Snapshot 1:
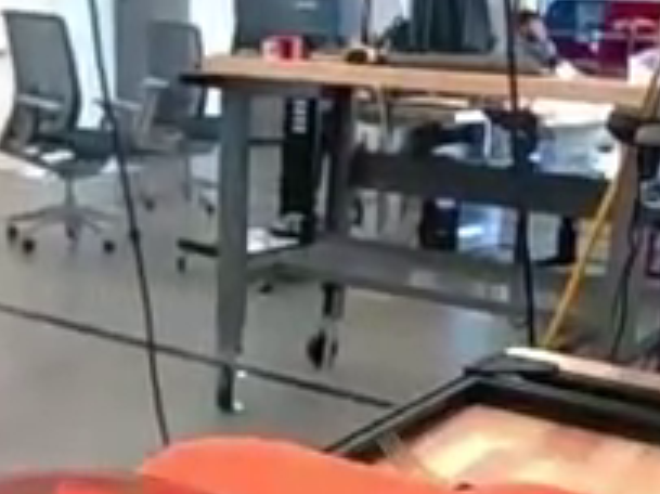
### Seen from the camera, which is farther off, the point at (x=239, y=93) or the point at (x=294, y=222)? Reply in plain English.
Of the point at (x=239, y=93) and the point at (x=294, y=222), the more remote from the camera is the point at (x=294, y=222).

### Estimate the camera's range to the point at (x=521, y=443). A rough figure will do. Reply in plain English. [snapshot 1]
By my estimate, the point at (x=521, y=443) is 0.7 metres from the camera.

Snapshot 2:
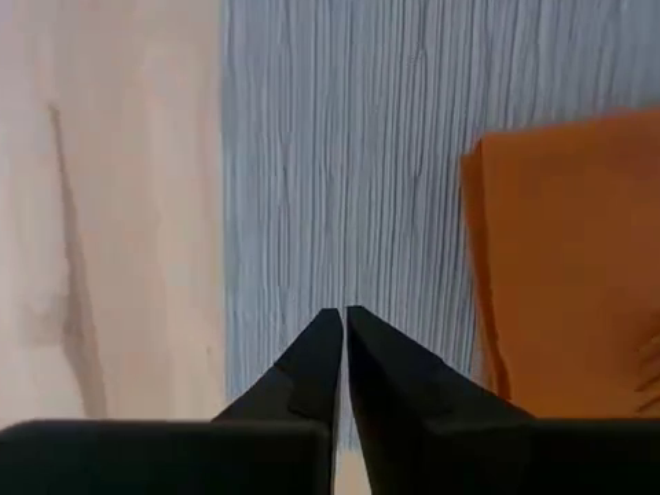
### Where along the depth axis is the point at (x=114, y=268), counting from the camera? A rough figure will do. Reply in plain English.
The camera is separated from the point at (x=114, y=268) by 0.2 metres.

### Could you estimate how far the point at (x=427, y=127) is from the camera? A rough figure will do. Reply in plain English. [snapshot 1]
From where the picture was taken, the point at (x=427, y=127) is about 3.6 metres away.

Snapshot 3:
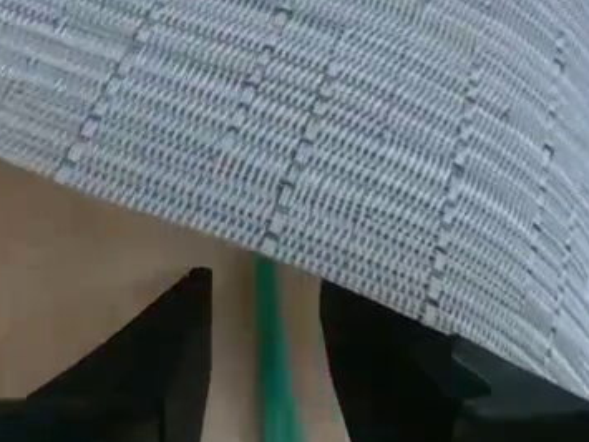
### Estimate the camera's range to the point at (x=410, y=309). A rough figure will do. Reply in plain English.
Along the camera's viewing axis, the point at (x=410, y=309) is 0.1 metres out.

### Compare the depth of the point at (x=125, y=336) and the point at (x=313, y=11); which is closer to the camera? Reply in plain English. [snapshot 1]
Comparing the point at (x=125, y=336) and the point at (x=313, y=11), the smaller distance from the camera belongs to the point at (x=125, y=336).

